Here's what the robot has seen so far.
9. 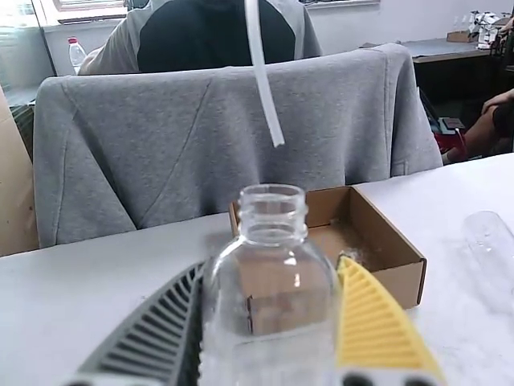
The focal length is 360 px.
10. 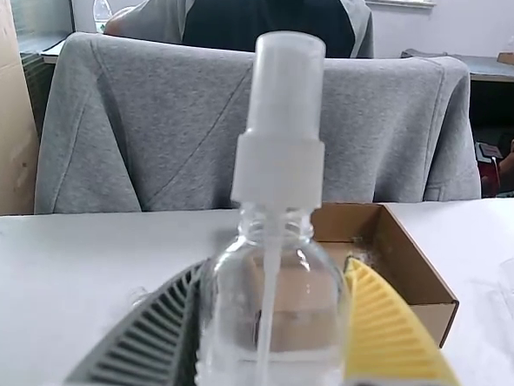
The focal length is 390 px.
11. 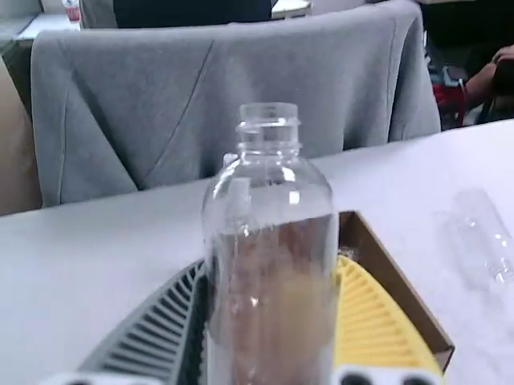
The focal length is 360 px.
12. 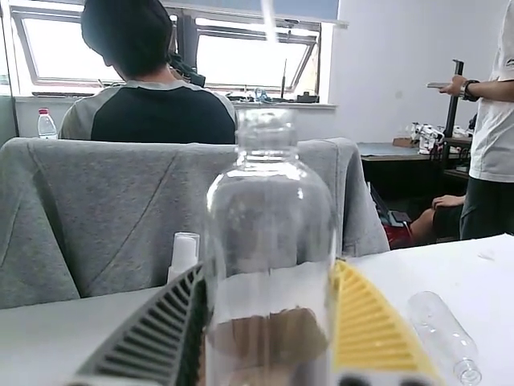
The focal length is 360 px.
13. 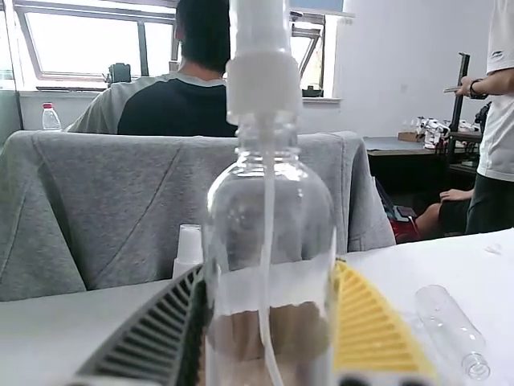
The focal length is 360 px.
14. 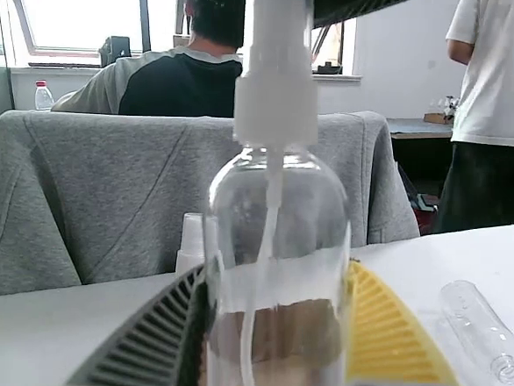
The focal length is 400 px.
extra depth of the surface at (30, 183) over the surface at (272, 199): 0.33 m
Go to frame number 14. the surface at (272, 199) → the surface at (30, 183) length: 0.41 m
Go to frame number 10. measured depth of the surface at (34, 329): 0.32 m
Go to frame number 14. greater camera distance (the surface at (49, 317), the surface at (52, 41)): the surface at (52, 41)
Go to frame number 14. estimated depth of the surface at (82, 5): 2.50 m
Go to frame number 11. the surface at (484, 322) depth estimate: 0.31 m
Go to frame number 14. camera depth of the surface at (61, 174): 0.43 m
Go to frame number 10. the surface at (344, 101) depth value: 0.45 m
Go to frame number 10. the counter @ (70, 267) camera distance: 0.39 m
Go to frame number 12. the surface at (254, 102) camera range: 2.82 m
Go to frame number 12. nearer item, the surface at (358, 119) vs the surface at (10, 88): the surface at (10, 88)
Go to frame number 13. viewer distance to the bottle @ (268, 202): 0.10 m
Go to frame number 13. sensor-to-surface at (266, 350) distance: 0.10 m
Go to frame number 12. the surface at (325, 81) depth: 2.83 m
